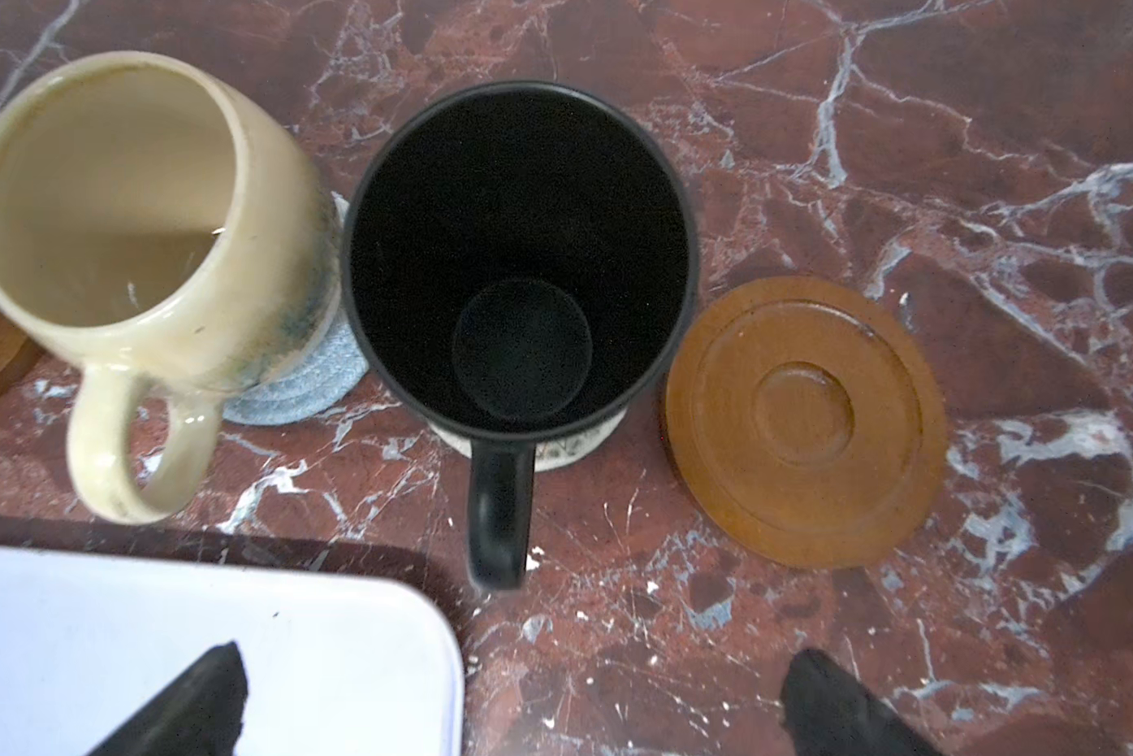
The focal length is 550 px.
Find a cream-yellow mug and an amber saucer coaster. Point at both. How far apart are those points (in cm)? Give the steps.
Cream-yellow mug: pixel (150, 215), depth ≈ 21.5 cm
Amber saucer coaster: pixel (800, 401), depth ≈ 22.3 cm
Gap across the image ≈ 26.7 cm
Depth gap = 22.3 − 21.5 = 0.8 cm
Distance = √(gap across the image² + depth gap²) = √(26.7² + 0.8²) = 26.7 cm
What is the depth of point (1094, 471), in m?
0.221
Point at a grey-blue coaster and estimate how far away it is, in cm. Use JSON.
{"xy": [280, 401], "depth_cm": 23.5}
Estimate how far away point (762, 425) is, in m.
0.222
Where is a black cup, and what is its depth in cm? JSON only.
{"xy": [519, 245], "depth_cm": 21.4}
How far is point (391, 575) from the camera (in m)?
0.224
